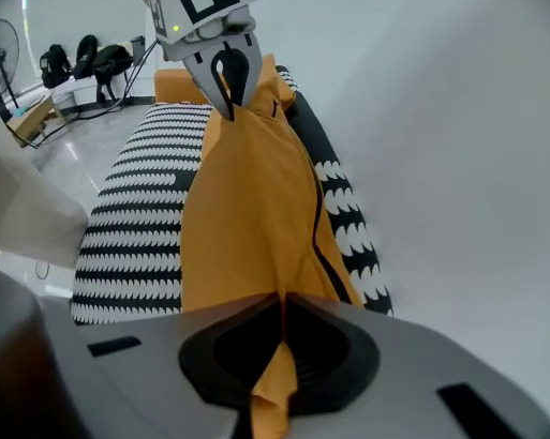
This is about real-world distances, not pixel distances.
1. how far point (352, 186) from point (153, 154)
24.6 inches
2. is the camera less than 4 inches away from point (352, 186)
no
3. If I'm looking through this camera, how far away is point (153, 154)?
18.8 inches
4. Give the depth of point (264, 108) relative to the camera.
8.1 inches
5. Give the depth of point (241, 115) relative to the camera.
6.7 inches
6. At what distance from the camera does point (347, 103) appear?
10.9 inches
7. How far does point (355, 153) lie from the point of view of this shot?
10.3 inches
